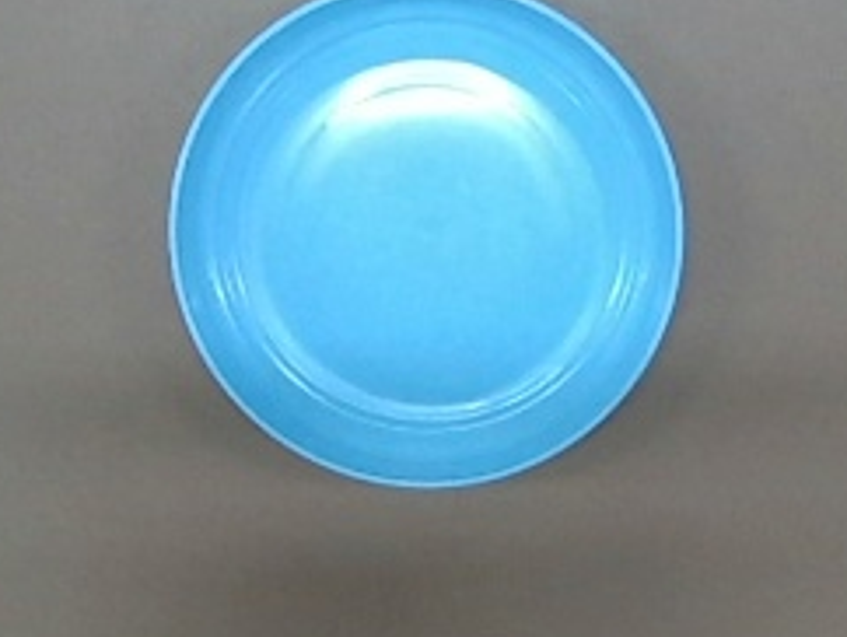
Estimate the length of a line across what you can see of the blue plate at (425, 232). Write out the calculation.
Physical size ~ 19.9 cm
Edges: (169, 232), (684, 232)
Size in pixels = 684 - 169 = 515 px
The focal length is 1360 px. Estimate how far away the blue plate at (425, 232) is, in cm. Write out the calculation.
Distance from the camera = focal length * physical size / size in pixels = 1360 * 19.9 / 515 = 52.6 cm
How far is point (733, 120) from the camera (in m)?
0.542
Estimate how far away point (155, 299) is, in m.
0.551
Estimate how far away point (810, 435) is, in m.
0.561
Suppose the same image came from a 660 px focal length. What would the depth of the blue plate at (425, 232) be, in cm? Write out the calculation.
Distance from the camera = focal length * physical size / size in pixels = 660 * 19.9 / 515 = 25.5 cm
